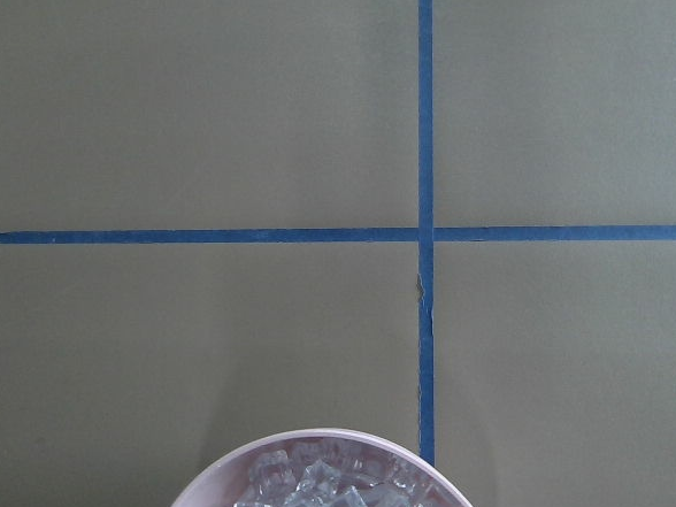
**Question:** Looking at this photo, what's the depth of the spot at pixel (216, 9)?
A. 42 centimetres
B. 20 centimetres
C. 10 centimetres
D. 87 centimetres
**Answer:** A

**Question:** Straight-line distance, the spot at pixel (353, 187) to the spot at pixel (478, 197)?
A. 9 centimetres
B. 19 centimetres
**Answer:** A

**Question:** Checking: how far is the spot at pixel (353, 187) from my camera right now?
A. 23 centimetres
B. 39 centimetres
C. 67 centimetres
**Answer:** B

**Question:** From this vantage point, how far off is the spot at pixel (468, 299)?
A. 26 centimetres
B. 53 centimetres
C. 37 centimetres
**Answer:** C

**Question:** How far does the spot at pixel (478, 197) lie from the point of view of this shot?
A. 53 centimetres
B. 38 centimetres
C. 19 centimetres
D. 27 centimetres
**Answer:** B

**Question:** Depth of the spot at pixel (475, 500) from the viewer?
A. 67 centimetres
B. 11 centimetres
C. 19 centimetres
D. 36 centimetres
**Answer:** D

